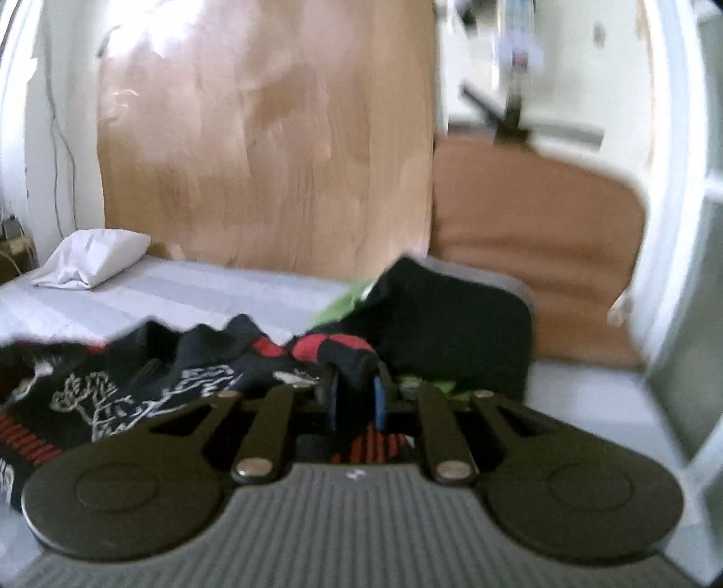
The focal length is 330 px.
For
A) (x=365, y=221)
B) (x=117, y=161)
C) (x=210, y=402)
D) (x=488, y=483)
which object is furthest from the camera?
(x=117, y=161)

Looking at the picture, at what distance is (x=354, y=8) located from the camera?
1.266 ft

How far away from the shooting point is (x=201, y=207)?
57.1cm

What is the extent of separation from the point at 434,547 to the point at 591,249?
0.501 m

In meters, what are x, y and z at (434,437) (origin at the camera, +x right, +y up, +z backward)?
(0.017, -0.031, -0.067)

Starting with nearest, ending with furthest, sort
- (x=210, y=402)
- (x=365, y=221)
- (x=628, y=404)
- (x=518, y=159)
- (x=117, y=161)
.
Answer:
(x=210, y=402), (x=628, y=404), (x=518, y=159), (x=365, y=221), (x=117, y=161)

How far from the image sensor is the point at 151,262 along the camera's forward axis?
53.2 centimetres

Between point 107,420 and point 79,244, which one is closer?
point 107,420

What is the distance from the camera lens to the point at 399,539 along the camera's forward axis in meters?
0.039

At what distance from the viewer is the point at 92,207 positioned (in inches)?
26.22

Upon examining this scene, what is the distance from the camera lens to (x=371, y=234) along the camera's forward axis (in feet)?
1.614

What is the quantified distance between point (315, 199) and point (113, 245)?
1.311 ft

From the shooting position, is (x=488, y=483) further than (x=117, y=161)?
No

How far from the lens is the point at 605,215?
0.379 metres

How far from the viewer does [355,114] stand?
1.464 feet

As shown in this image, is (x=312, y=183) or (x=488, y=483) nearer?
(x=488, y=483)

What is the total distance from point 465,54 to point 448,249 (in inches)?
11.60

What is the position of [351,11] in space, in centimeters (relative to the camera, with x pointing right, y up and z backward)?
(-0.5, 43.3, -38.9)

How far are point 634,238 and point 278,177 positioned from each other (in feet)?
1.866

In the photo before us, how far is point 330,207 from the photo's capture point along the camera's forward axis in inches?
19.67

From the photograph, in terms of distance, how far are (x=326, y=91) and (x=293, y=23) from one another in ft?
0.492

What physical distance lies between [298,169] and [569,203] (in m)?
0.408

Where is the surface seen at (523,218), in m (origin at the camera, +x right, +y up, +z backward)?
(0.235, 0.102, -0.419)
